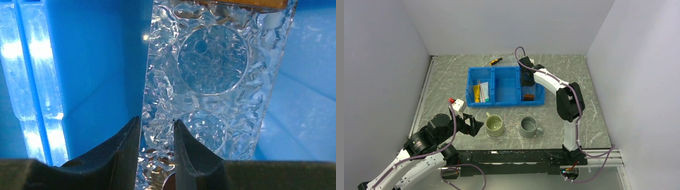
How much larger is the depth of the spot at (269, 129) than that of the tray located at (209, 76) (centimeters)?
4.2
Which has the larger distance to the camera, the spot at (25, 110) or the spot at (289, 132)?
spot at (289, 132)
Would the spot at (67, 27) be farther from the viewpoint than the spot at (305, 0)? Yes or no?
No.
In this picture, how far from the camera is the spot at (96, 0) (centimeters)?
12.8
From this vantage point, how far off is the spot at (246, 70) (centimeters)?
13.3
